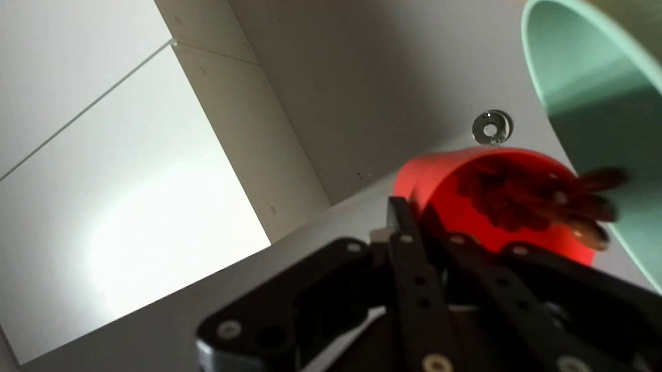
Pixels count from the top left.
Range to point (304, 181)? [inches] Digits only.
36.6

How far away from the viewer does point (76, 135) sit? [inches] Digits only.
34.4

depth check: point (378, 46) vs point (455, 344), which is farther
point (378, 46)

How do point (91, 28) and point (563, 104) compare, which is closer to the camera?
point (563, 104)

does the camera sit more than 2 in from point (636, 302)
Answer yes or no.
Yes.

